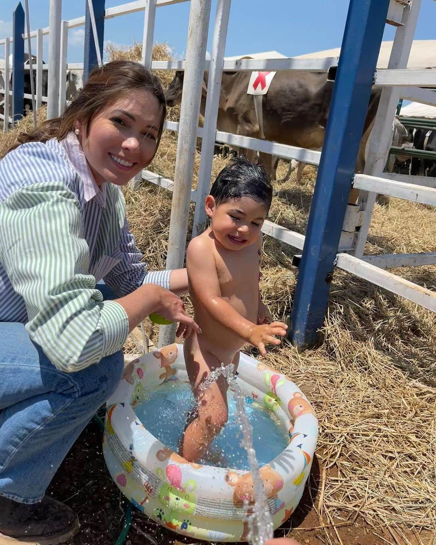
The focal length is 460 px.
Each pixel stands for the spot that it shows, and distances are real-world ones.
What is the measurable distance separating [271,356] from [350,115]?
1462 mm

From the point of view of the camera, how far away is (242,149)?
5.89 metres

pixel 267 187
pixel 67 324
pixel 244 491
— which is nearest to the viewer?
pixel 67 324

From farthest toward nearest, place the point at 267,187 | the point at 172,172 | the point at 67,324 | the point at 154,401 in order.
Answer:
the point at 172,172
the point at 154,401
the point at 267,187
the point at 67,324

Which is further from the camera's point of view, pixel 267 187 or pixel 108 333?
pixel 267 187

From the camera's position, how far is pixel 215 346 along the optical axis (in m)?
2.11

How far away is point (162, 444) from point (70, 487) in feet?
1.45

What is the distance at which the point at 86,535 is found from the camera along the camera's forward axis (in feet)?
5.32

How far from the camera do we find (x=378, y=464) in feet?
6.91

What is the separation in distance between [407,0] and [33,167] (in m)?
2.15

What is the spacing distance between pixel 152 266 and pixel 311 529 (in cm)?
243

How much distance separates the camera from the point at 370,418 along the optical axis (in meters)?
2.38

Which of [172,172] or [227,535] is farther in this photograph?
[172,172]

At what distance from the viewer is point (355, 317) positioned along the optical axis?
2.99 meters

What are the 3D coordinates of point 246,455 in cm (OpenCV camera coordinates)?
(13, 86, 215)

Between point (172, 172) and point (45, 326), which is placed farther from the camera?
point (172, 172)

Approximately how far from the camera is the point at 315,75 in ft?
18.2

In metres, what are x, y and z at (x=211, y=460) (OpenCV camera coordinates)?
(-0.03, 0.84, 2.07)

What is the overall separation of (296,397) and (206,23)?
1.93 meters

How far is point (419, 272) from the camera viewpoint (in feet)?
14.1

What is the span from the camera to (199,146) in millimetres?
7266

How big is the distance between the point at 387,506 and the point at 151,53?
382 cm

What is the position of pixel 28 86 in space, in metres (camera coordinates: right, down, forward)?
(-4.17, -4.09, 10.14)
